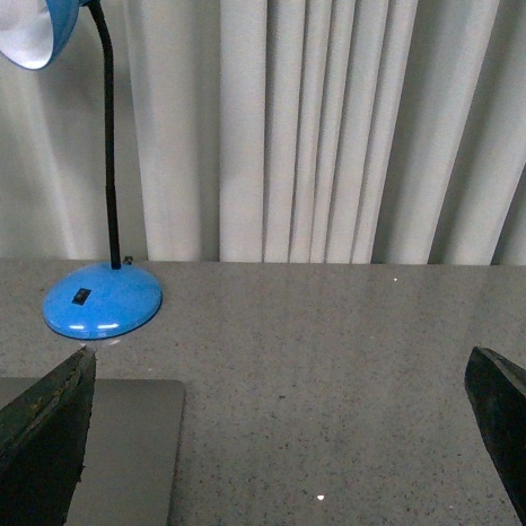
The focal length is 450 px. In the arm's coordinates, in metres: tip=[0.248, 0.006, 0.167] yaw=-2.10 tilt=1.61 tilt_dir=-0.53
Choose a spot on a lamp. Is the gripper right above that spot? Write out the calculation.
Lamp: at (103, 301)
Where the gripper would land: below the image
Gap right in the image ≈ -0.166 m
Gap up in the image ≈ 0.348 m
Image right, in the arm's axes = (cos(yaw), sin(yaw)) = (cos(-2.10), sin(-2.10)) = (-0.505, -0.863)
Image up, in the arm's axes = (-sin(yaw), cos(yaw)) = (0.863, -0.505)
Move = gap right × image right + gap up × image up = -0.166 × (-0.505, -0.863) + 0.348 × (0.863, -0.505) = (0.384, -0.032) m
New position = tip + move = (0.248, 0.006) + (0.384, -0.032) = (0.632, -0.026) m
Distance to move = √(0.384² + (-0.032)²) = 0.385 m
Lined up (within 0.02 m)? 0.385 ≥ 0.02, so no
